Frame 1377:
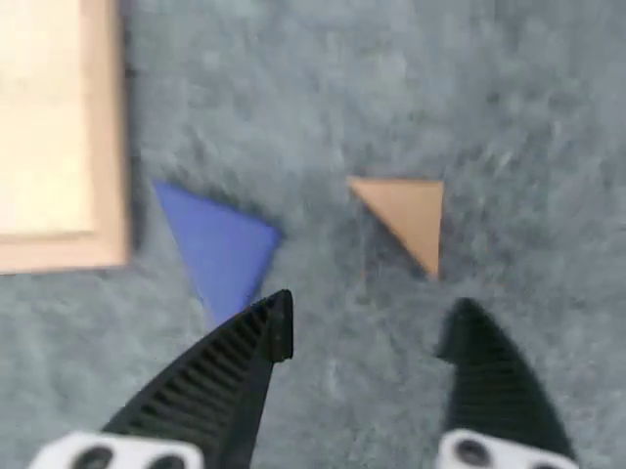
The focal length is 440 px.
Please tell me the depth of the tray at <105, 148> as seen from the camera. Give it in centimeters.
14.6
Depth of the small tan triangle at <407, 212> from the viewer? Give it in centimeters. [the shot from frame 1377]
15.6
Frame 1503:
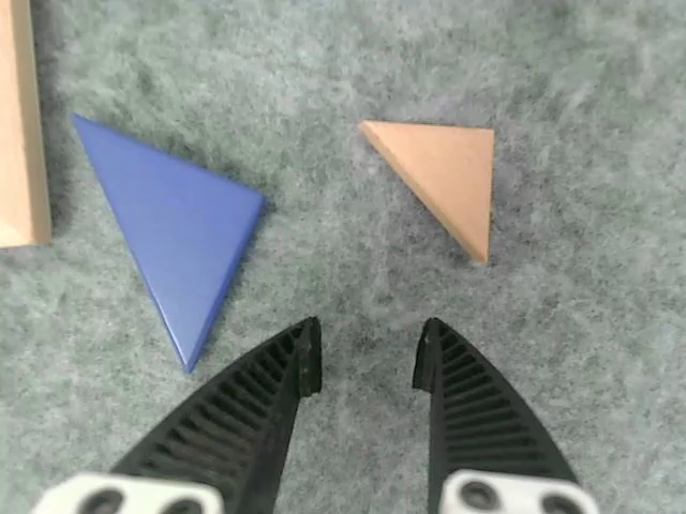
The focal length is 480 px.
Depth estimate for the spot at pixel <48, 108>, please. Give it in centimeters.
11.9
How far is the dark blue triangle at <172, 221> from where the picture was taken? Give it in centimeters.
11.5
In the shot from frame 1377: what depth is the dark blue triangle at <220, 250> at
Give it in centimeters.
15.1
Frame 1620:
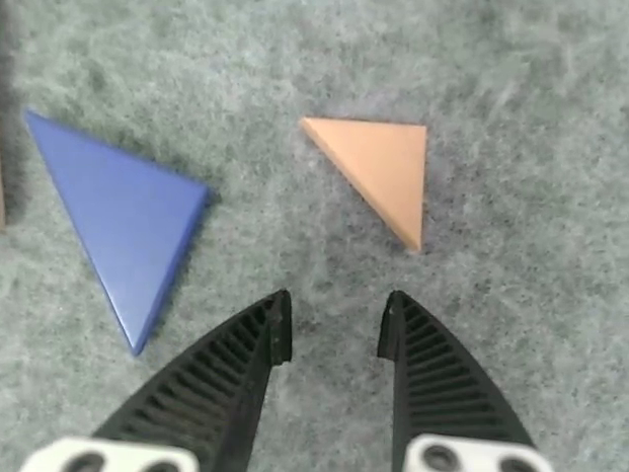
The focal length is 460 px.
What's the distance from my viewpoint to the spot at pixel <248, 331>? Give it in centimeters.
10.9
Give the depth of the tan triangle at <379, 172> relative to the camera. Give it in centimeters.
12.2
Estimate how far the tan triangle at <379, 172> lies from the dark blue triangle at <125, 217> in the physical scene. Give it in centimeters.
6.6
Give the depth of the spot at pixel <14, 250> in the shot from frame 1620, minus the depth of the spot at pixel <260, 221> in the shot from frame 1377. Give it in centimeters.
-3.1
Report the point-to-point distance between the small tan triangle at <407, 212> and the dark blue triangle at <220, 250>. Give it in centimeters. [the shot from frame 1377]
6.6
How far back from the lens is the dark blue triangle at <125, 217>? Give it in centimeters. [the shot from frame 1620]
11.5
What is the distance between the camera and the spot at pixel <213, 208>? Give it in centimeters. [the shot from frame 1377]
15.0
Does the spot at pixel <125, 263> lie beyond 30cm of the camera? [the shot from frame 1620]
No
